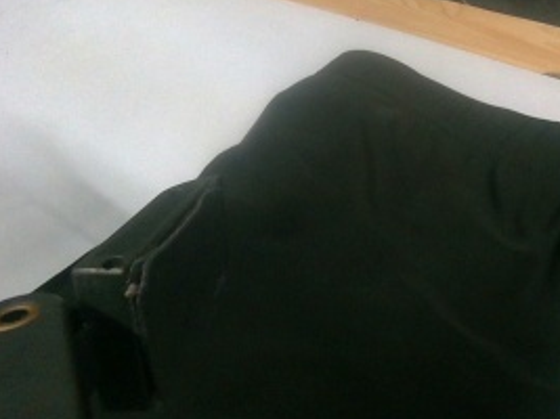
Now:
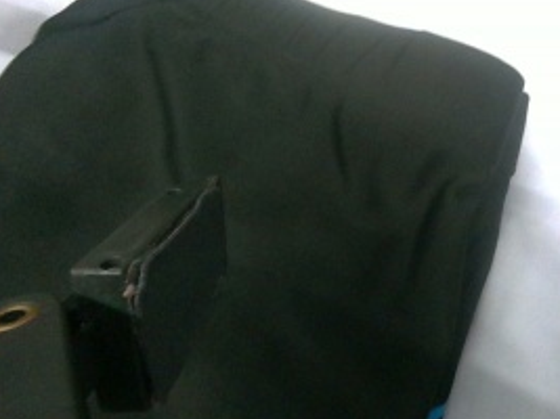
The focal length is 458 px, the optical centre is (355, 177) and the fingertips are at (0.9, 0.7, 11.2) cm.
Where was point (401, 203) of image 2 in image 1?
[540, 235]
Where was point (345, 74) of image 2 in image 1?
[498, 145]
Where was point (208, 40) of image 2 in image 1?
[399, 116]
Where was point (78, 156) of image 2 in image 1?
[304, 191]
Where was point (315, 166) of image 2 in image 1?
[477, 208]
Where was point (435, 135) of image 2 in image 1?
out of view
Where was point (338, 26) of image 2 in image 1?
[492, 113]
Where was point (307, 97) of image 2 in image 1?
[470, 158]
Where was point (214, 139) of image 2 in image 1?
[404, 185]
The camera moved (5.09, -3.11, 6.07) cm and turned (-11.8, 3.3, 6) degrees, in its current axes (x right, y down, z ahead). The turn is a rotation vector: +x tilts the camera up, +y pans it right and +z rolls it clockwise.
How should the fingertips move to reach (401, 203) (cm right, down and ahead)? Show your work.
In image 1: (540, 235)
Lens distortion: small
Without the rotation = (540, 235) rotated by (11.8, -3.3, -6) degrees = (510, 122)
Parallax in x = 510 - 401 = 109 px
Pixels from centre = 510 - 355 = 155 px
Depth = (focal length * move right - pixels from centre * move ahead) / parallax = (458 * 5.09 - 155 * 6.07) / 109 = (2331.22 - 940.85) / 109 = 1390.37 / 109 = 12.8 cm
Right of the camera = (x - centre x) * depth / focal length = (401 - 355) * 12.8 / 458 = 1.3 cm
Down from the camera = (y - centre y) * depth / focal length = (203 - 177) * 12.8 / 458 = 0.7 cm
From the fingertips = (right, down, depth) - fingertips = (1.3, 0.7, 12.8) - (0.9, 0.7, 11.2) = (0.4, 0.0, 1.6) cm
Is that point where the fingertips would close? maybe
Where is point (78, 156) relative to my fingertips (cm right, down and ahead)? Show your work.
In image 1: (304, 191)
Lens distortion: small
Without the rotation = (304, 191) rotated by (11.8, -3.3, -6) degrees = (273, 103)
Parallax in x = 273 - 78 = 195 px
Pixels from centre = 273 - 355 = -82 px
Depth = (focal length * move right - pixels from centre * move ahead) / parallax = (458 * 5.09 - (-82) * 6.07) / 195 = (2331.22 - (-497.74)) / 195 = 2828.96 / 195 = 14.5 cm
Right of the camera = (x - centre x) * depth / focal length = (78 - 355) * 14.5 / 458 = -8.8 cm
Down from the camera = (y - centre y) * depth / focal length = (156 - 177) * 14.5 / 458 = -0.7 cm
From the fingertips = (right, down, depth) - fingertips = (-8.8, -0.7, 14.5) - (0.9, 0.7, 11.2) = (-9.7, -1.4, 3.3) cm
Is that point where the fingertips would close? no
